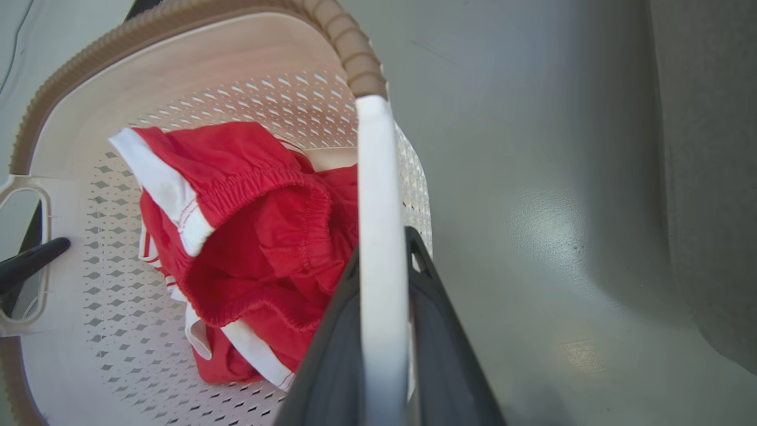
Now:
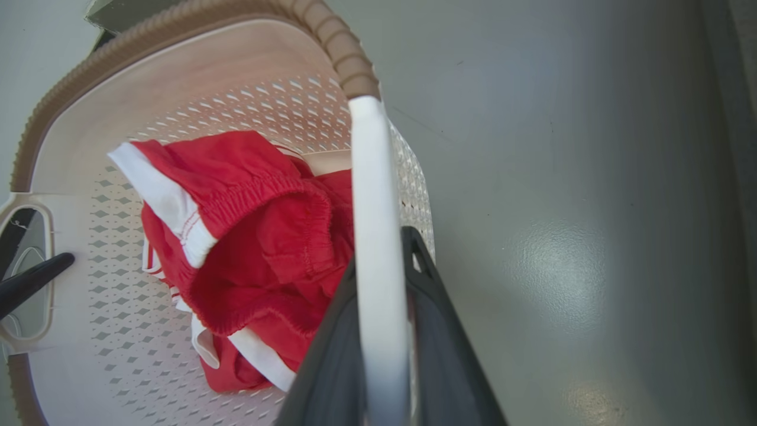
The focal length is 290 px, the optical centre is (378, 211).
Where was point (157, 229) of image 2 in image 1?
moved
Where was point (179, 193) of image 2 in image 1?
moved
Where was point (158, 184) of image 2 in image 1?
moved
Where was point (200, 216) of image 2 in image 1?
moved
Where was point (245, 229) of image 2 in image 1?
moved
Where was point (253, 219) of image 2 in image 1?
moved
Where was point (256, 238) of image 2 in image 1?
moved
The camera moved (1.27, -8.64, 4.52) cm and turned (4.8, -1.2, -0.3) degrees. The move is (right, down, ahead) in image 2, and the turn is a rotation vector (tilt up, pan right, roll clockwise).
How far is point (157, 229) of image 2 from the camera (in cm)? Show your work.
Same point in image 1: it moved, so can't triangulate
Estimated depth ~ 15.8 cm
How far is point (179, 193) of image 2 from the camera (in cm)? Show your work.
Same point in image 1: it moved, so can't triangulate
Estimated depth ~ 13.5 cm
